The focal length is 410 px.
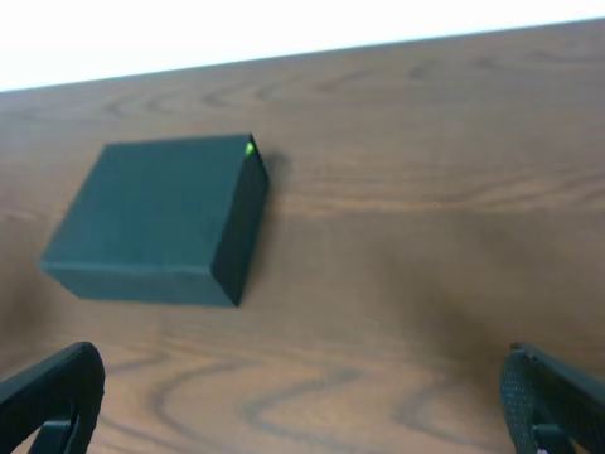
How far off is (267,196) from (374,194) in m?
0.135

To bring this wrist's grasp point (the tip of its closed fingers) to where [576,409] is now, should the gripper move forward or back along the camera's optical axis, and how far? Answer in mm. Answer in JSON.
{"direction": "back", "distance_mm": 25}

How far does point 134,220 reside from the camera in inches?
16.80

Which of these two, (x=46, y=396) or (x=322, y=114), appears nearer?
(x=46, y=396)

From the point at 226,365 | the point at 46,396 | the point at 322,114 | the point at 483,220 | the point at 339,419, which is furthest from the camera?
the point at 322,114

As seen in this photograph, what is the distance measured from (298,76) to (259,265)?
350mm

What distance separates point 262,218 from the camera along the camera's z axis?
50.2 cm

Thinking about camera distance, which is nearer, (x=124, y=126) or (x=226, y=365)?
(x=226, y=365)

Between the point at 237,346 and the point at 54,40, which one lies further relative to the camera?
the point at 54,40

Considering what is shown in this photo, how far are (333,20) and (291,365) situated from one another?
0.537 m

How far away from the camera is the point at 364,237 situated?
1.491 ft

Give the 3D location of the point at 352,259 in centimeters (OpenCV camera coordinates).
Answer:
(5.3, 3.5, 44.2)

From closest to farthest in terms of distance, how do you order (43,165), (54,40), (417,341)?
1. (417,341)
2. (43,165)
3. (54,40)

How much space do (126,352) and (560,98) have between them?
0.596 m

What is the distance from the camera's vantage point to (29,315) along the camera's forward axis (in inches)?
19.28

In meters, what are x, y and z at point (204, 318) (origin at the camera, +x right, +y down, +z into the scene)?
(-0.105, 0.098, 0.439)

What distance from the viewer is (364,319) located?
1.313 ft

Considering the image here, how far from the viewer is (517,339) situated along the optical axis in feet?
1.181

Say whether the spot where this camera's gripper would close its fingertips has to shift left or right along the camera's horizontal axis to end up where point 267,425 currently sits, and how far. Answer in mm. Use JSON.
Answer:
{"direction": "left", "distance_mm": 30}

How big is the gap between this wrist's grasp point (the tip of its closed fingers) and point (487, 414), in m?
0.305

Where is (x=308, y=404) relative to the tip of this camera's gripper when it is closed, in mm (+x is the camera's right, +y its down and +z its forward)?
(6, 124, 271)

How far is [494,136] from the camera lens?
19.63 inches

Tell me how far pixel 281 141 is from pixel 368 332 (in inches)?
11.84

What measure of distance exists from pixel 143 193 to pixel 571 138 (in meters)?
0.493

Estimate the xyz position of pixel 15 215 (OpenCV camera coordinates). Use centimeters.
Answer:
(-43.3, -1.8, 60.9)

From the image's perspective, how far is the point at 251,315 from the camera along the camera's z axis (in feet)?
1.407

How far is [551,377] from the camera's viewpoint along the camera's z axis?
77mm
